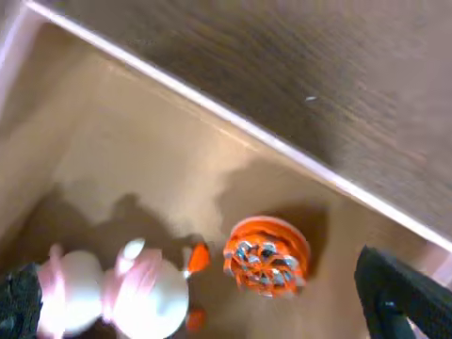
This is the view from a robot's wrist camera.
[request] How wide is the orange toy seen at <266, 250>, for grasping purposes, in centimetres? Round it. Reply in plain English.
[reply] 5 centimeters, roughly.
